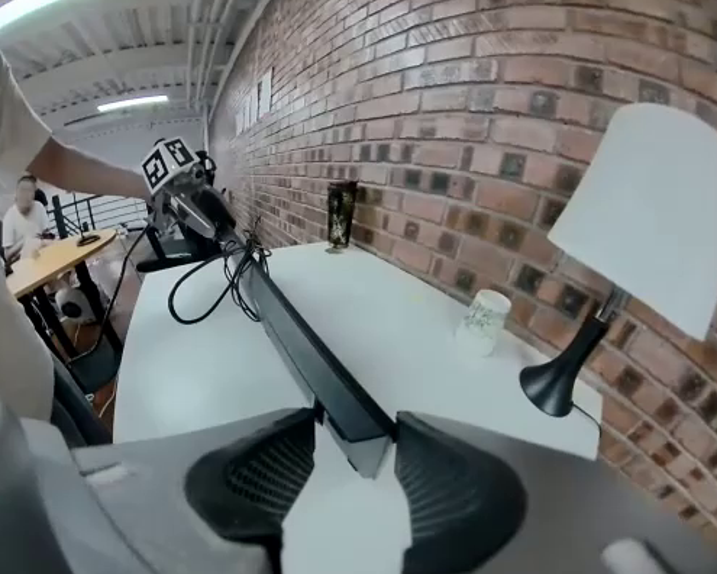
Question: Please determine how far apart the surface at <246, 384> and the surface at <367, 371> are. In cm, please.
Answer: 15.0

Question: In three-dimensional space, how far apart are the surface at <513, 236> and the surface at <391, 496> (cm)?
Answer: 42.8

Question: Between the surface at <477, 160> and the surface at <556, 265>, how far is it (cm)?
Answer: 24.3

Question: Can you tell how far the surface at <556, 265> is from the camera (cm)?
Answer: 29.9

Question: Range to the surface at <513, 236> (cm)?
Answer: 35.2

Question: What's the camera's distance to the surface at <390, 497> (cm)?
Answer: 14.0

